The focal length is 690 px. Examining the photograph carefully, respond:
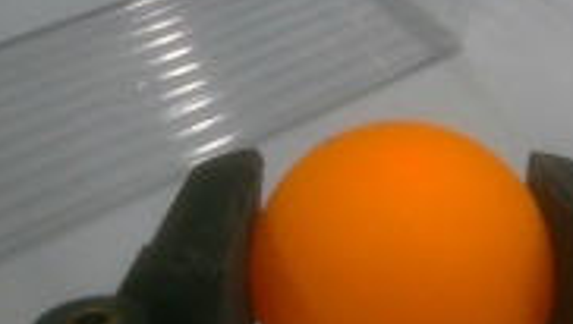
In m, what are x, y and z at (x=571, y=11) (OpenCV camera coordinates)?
(0.123, -0.065, 0.286)

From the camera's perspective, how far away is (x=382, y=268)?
2.62 inches

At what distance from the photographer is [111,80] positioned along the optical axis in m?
0.194

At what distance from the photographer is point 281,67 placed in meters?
0.226

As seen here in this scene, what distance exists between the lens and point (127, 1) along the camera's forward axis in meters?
0.178

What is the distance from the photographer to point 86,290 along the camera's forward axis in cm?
20.6

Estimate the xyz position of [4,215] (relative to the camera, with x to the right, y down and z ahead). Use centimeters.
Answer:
(-8.9, 1.7, 22.4)

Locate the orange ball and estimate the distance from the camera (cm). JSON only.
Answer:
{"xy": [398, 268], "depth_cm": 6.6}

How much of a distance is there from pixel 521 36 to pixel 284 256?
0.757ft

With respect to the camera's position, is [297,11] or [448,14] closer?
[297,11]

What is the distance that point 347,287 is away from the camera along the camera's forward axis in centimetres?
6.9

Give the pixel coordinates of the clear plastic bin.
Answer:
(55, 77)

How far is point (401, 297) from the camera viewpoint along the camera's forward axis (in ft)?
0.217

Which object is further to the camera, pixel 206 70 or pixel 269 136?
pixel 269 136

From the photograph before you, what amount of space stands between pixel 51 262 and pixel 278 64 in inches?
3.68

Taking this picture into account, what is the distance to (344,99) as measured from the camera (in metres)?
0.254

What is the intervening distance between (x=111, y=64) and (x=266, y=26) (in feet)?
0.157

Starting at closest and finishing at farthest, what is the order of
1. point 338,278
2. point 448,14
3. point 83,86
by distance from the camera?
point 338,278 → point 83,86 → point 448,14

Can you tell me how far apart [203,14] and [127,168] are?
66mm
